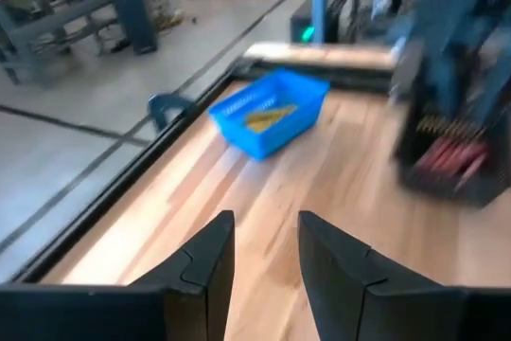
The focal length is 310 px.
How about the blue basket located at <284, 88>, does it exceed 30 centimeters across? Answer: no
